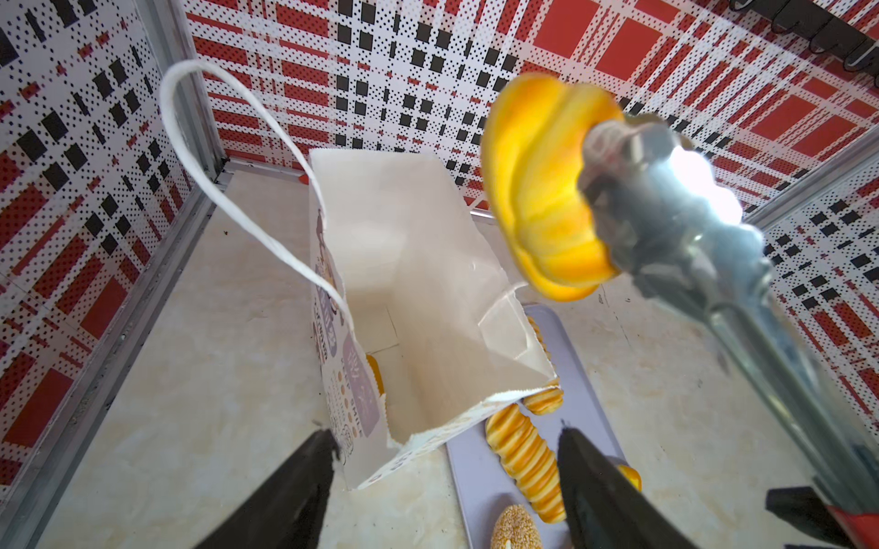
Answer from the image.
1. The direction from the paper bag near (367, 241) to the tray near (486, 488) in the image: down or up?
Down.
2. in the photo, which way should the gripper shift sideways to get out of the way of the paper bag near (367, 241)?
Right.
3. As pictured, are the gripper fingers to the left or the right of the tray near (486, 488)?
Left.
